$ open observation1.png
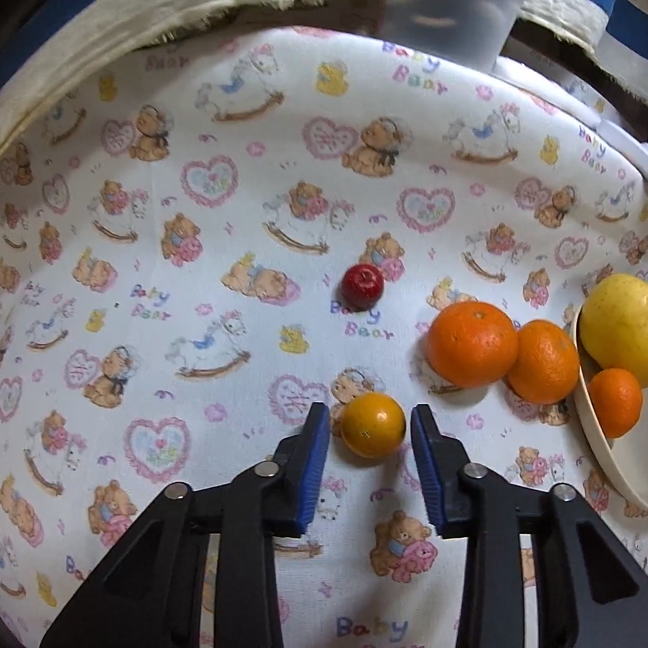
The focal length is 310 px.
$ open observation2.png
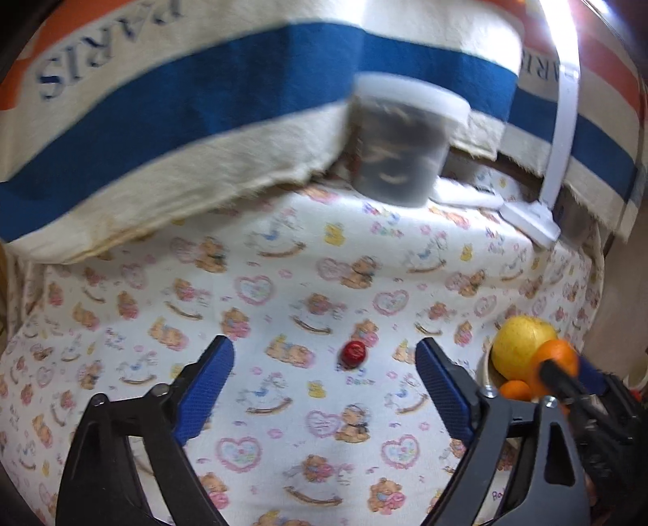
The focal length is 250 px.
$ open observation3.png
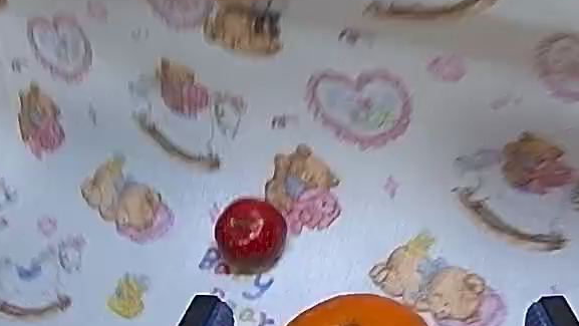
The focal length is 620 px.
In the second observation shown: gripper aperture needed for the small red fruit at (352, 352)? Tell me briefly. 2.6 cm
